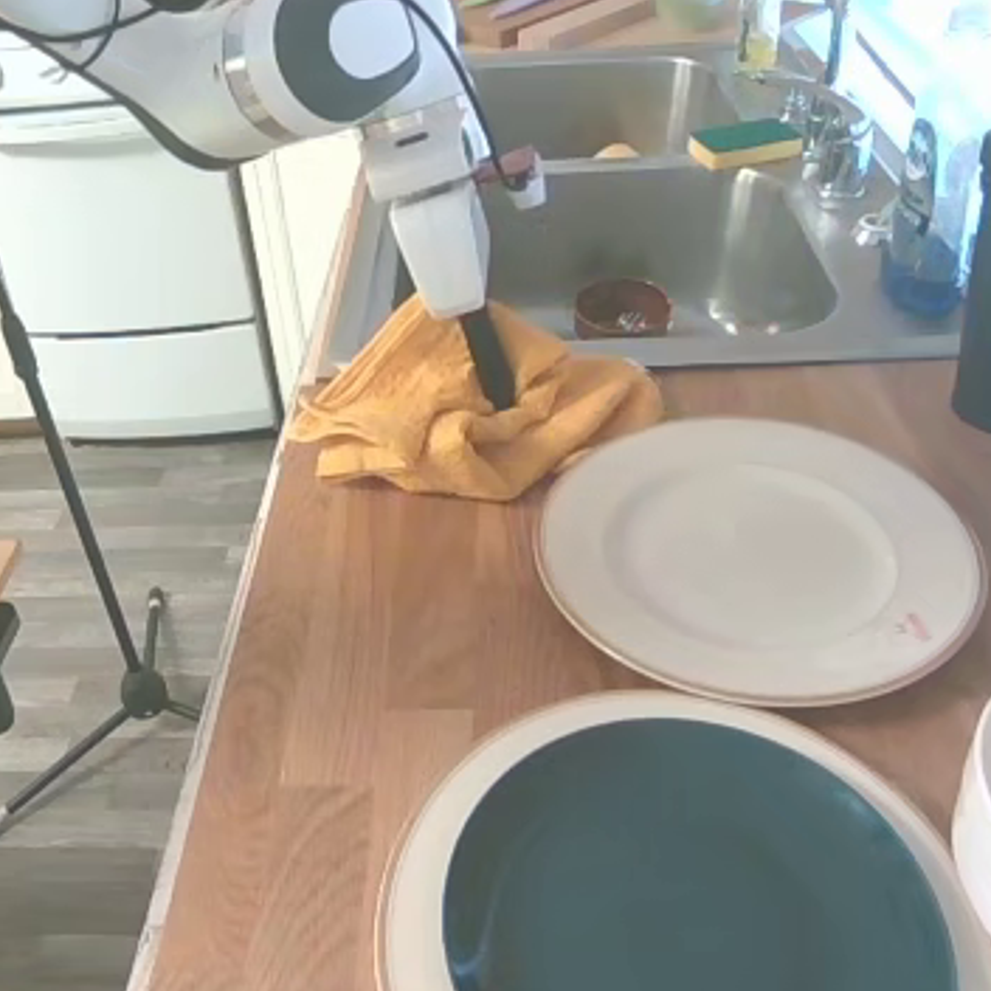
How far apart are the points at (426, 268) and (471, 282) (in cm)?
2.9
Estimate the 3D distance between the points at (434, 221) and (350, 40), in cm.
11.8
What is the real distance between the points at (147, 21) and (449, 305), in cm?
25.9
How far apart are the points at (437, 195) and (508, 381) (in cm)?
17.0
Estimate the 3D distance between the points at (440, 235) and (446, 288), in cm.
3.3
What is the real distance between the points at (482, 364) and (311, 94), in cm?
24.8
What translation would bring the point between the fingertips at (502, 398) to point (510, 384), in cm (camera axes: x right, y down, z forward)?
0.4, -1.1, -1.5
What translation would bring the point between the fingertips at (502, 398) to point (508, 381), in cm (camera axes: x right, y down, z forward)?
0.2, -1.3, -1.6
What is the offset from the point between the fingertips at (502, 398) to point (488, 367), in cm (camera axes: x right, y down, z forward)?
-1.2, -2.3, -2.0
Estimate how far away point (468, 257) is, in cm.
67.6
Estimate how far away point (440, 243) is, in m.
0.677
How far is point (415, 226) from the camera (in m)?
0.679
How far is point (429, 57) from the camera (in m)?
0.701
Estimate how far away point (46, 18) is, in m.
0.628
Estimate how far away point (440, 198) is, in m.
0.679
